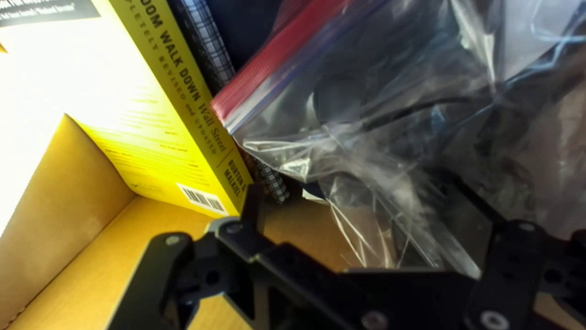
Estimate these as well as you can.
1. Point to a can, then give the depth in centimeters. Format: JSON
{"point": null, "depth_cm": null}
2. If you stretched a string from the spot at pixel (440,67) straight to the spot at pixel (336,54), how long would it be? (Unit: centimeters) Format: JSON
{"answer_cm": 4.9}
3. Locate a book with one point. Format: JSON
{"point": [150, 126]}
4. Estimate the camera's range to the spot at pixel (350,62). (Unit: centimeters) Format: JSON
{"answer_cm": 16.7}
